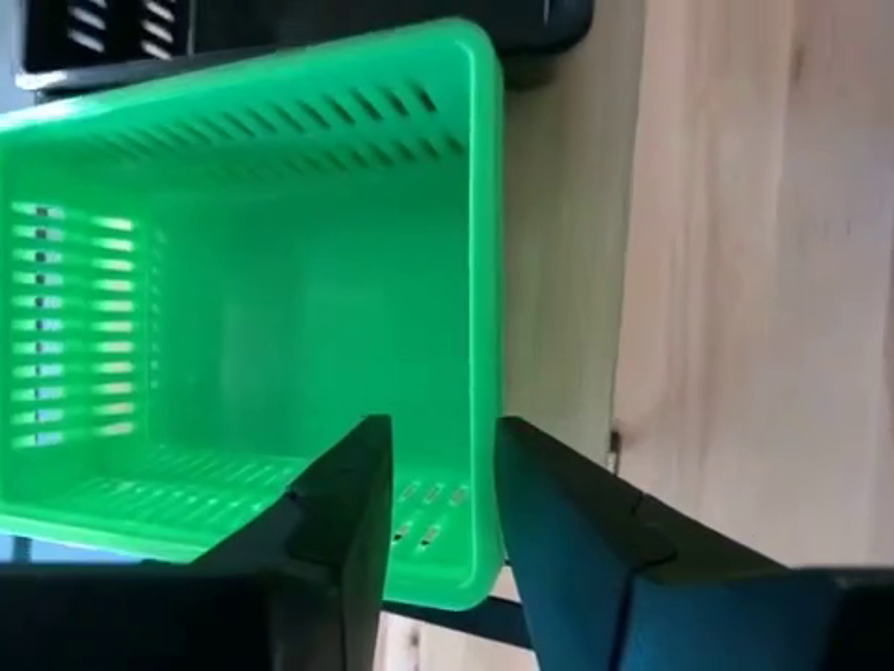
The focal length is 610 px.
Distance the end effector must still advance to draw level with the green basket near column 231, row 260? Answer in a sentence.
Ignoring sideways offset, the green basket near column 231, row 260 is ahead of the fingertips along the approach axis by 12.2 cm.
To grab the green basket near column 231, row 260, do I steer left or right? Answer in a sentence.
The green basket near column 231, row 260 is positioned to the gripper's left.
